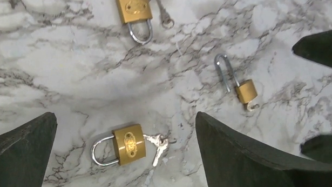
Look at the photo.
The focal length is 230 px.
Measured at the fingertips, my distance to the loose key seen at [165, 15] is 0.178 metres.
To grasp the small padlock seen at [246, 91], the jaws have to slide right.
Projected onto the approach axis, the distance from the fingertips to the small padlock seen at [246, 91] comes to 0.127 metres.
